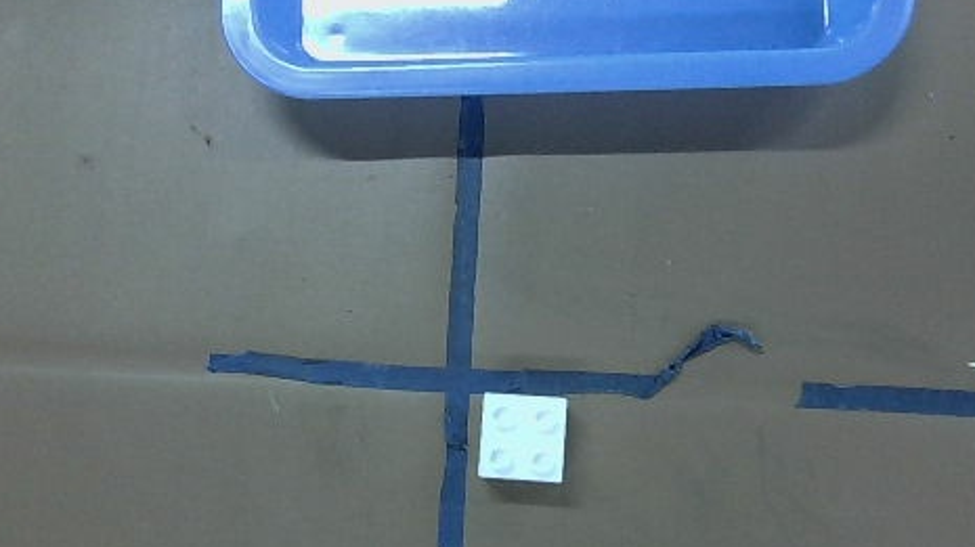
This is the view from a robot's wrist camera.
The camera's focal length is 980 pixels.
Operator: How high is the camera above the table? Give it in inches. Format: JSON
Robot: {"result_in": 15.2}
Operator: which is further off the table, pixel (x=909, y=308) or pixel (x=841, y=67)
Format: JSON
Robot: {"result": "pixel (x=841, y=67)"}
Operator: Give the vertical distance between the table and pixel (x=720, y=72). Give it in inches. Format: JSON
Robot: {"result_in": 1.3}
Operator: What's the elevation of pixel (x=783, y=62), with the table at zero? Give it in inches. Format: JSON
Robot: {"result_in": 1.3}
